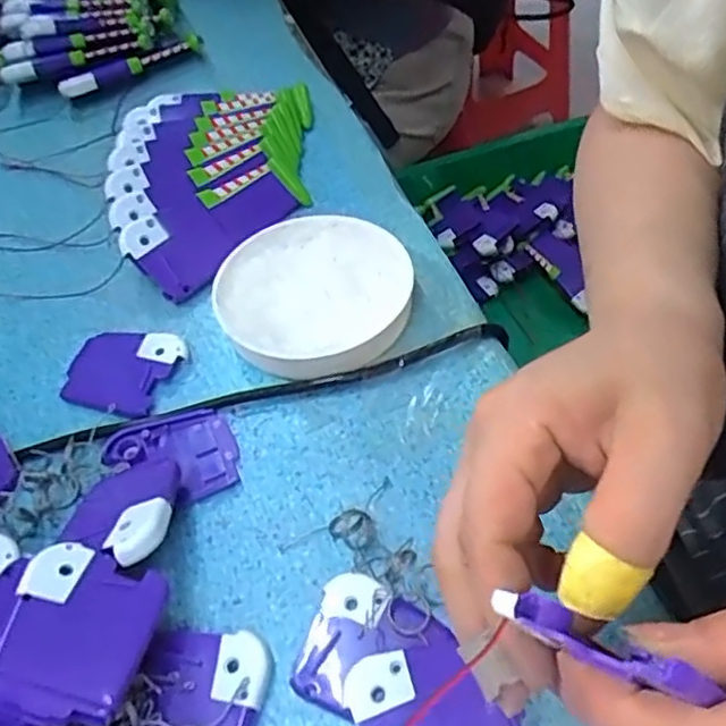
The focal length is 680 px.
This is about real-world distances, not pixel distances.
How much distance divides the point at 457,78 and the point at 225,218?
20.72 inches

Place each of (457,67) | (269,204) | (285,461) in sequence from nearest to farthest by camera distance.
(285,461) → (269,204) → (457,67)

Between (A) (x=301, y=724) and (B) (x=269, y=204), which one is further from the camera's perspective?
(B) (x=269, y=204)

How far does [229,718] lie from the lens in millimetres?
256

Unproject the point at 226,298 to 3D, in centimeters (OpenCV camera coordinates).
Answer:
(-7.4, -3.5, 36.8)

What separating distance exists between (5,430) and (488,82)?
5.226 feet

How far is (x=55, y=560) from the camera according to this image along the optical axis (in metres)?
0.259

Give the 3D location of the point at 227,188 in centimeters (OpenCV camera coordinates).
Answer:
(-8.4, -10.8, 41.9)

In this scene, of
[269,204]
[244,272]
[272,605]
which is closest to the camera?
[272,605]

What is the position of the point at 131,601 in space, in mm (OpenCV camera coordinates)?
(-88, 90, 256)

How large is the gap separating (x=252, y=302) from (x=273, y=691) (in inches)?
7.66

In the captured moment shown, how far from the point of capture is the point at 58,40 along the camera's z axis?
540 millimetres

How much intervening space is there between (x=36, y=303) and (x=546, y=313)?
20.13 inches

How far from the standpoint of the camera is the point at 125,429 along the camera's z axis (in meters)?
0.343

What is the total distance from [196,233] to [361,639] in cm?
25.1

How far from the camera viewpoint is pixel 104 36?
549 millimetres

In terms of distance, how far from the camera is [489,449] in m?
0.202

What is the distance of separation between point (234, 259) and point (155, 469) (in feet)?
0.422

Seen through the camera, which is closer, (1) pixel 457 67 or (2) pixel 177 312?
(2) pixel 177 312

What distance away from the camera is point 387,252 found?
377 millimetres

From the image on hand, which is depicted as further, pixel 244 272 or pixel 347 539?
pixel 244 272

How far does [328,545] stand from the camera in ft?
1.000

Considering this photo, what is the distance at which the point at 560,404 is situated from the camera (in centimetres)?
20.2
